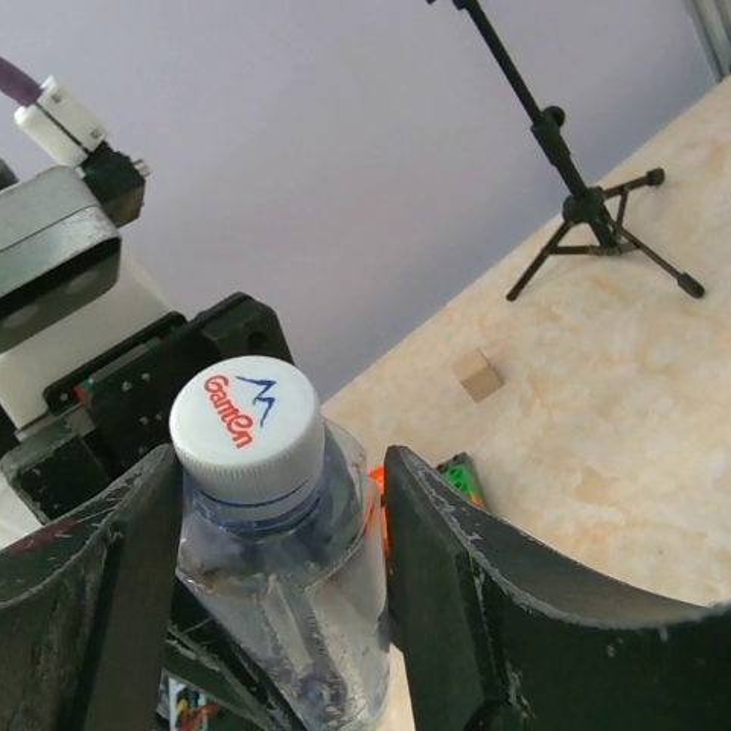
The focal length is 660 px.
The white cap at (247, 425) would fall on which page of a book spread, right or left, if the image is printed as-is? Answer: left
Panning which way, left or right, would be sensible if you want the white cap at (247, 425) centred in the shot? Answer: left
